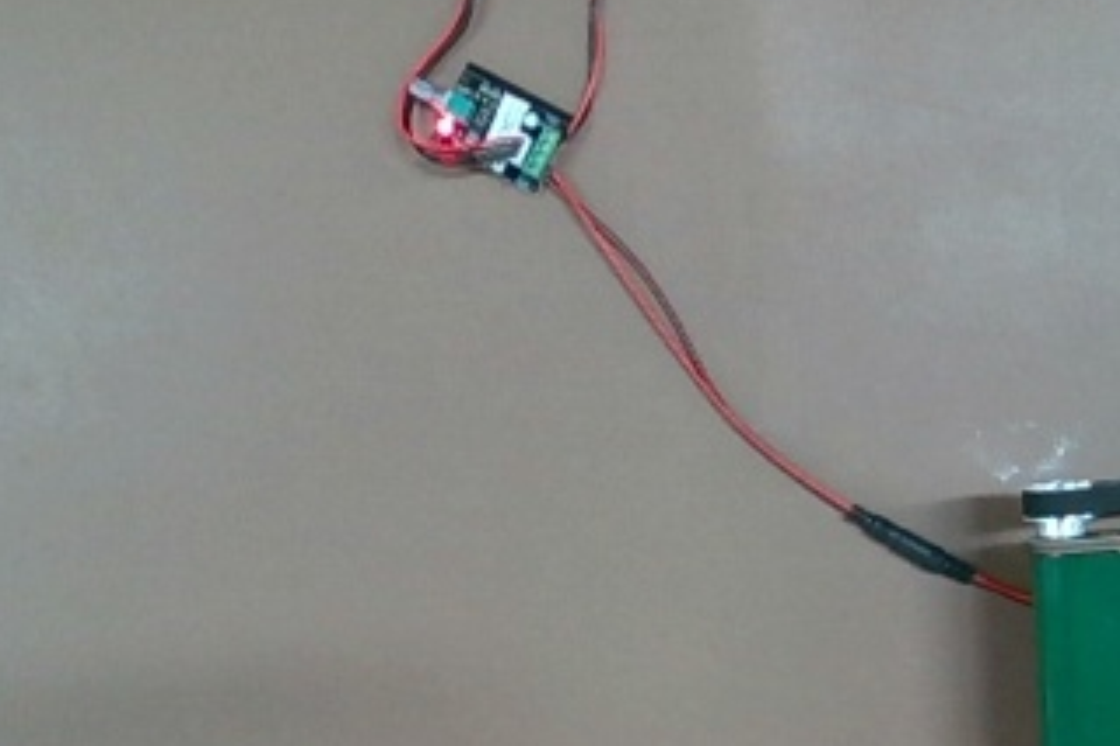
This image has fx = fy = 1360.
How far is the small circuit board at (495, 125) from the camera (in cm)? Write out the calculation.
Actual size ≈ 5.1 cm
Opposite edges: (443, 99), (555, 155)
Apparent size = √((555 − 443)² + (155 − 99)²) = 125 px
Distance = focal length × actual size / apparent size = 1360 × 5.1 / 125 = 55.5 cm
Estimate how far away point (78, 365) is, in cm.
57.8
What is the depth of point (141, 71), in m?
0.56
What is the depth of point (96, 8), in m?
0.56
